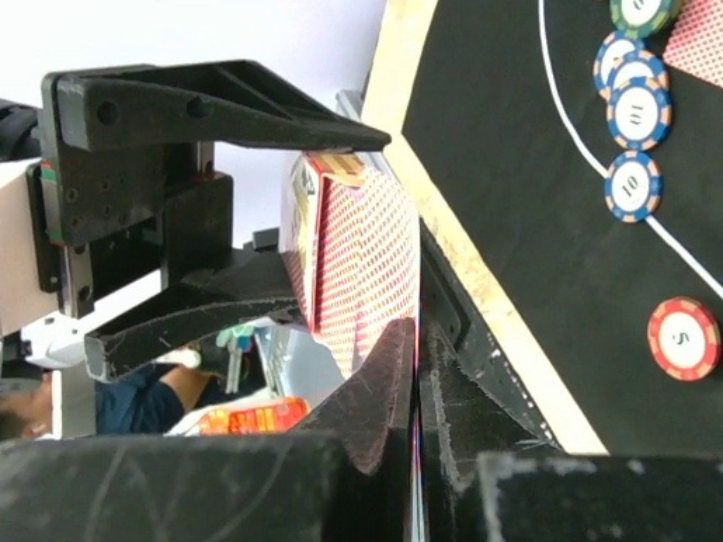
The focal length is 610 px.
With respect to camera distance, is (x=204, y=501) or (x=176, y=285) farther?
(x=176, y=285)

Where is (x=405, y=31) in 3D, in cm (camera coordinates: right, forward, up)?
(4.4, 59.4, 23.6)

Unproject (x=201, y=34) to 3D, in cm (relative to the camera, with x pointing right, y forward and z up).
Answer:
(-17.1, 67.1, 25.6)

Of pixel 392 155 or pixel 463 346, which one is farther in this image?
pixel 392 155

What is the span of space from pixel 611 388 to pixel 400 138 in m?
0.347

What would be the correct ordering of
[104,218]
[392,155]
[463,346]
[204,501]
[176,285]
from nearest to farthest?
[204,501] → [104,218] → [176,285] → [463,346] → [392,155]

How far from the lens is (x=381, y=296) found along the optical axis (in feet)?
0.581

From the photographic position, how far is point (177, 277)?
0.926 feet

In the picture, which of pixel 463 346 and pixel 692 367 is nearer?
pixel 692 367

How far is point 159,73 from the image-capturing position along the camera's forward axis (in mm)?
235

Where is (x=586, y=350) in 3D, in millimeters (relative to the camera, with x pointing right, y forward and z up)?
(142, 372, -50)

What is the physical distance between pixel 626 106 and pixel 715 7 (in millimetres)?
63

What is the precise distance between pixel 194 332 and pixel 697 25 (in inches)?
10.93

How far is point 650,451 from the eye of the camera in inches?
12.86

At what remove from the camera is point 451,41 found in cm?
50.7

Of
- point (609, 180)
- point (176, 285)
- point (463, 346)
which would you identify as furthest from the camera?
point (463, 346)

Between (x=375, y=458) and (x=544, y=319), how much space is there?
364 millimetres

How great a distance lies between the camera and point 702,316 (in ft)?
0.905

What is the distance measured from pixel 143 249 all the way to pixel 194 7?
1.538 feet

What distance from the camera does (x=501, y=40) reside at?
439mm

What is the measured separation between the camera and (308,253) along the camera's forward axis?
9.49 inches

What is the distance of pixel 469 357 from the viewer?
1.644 ft

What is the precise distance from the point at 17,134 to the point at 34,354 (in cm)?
29.7
